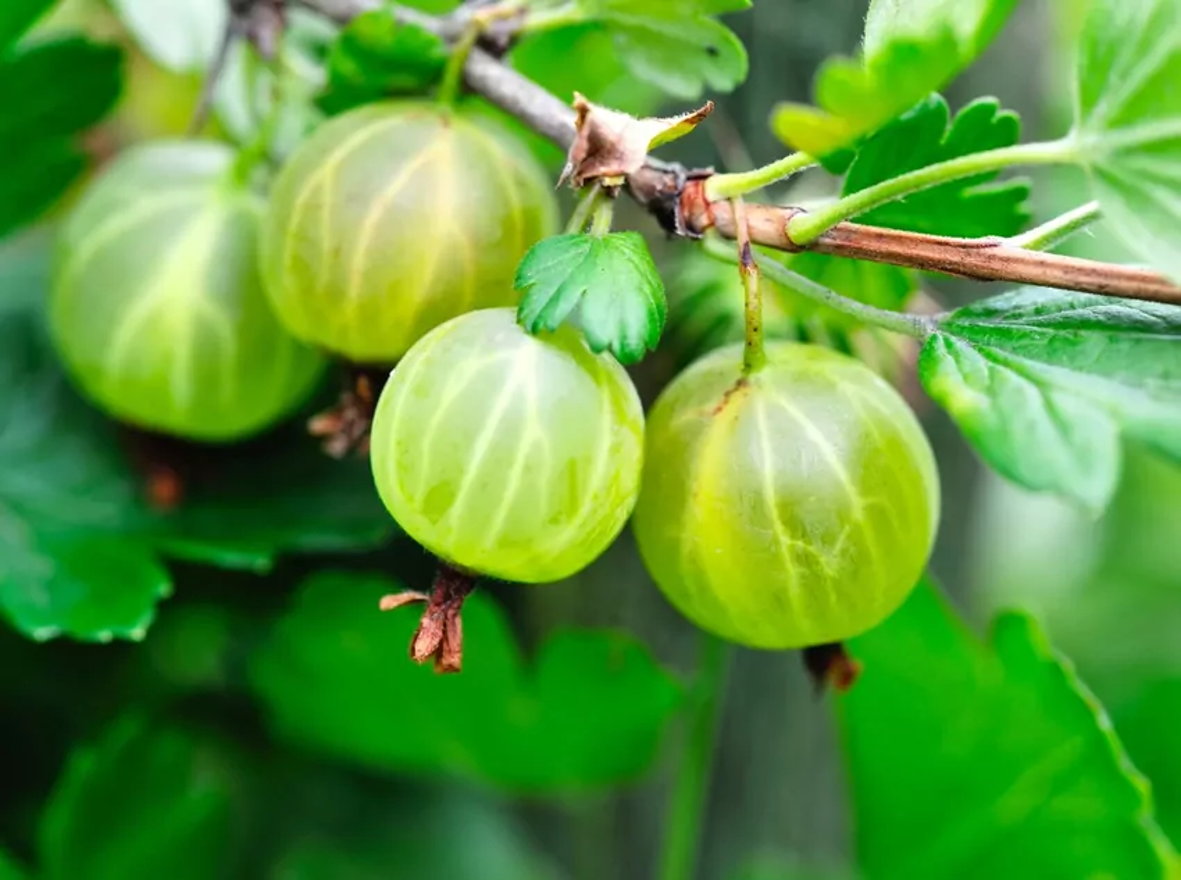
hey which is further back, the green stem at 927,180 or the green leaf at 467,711 the green leaf
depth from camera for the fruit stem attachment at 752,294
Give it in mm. 91 mm
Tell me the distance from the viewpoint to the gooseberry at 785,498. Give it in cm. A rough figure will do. 9 cm
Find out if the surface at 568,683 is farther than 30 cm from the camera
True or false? false
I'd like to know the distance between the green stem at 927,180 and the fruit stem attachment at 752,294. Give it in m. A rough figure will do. 0.01 m
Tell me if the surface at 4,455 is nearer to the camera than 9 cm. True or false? false
